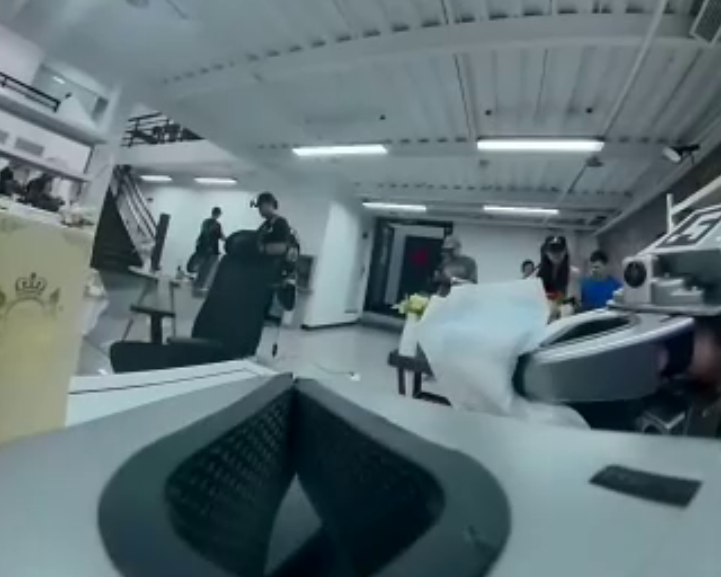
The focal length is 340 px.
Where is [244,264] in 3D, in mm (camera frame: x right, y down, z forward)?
(-579, -105, 1650)

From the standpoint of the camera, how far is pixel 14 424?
0.685ft

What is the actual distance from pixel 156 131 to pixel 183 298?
265.7 cm

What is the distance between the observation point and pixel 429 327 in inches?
8.04

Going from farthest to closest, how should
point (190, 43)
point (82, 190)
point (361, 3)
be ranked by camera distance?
point (82, 190) > point (190, 43) > point (361, 3)

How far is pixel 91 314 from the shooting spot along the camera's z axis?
157.9 centimetres

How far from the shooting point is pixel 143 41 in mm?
2262

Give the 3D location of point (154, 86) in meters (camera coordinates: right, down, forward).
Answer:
(-2.384, -2.268, 3.000)

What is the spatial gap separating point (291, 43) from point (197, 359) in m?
2.571

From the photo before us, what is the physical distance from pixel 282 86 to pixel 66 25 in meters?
2.388

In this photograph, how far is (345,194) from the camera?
493.4 cm

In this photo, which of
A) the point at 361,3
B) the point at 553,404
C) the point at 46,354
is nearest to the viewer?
the point at 553,404

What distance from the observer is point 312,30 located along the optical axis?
2153 mm

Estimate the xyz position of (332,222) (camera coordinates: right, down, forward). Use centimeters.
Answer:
(-39.3, -94.1, 480.4)

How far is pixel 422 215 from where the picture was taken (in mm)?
5198

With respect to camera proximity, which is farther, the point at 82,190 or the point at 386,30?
the point at 82,190

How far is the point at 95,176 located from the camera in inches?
105.03

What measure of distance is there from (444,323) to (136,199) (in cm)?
585.5

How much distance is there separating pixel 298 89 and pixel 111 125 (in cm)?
210.7

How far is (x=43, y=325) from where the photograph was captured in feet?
0.756

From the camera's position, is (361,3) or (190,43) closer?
(361,3)

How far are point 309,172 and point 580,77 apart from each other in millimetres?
3543

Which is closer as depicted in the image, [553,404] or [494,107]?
[553,404]
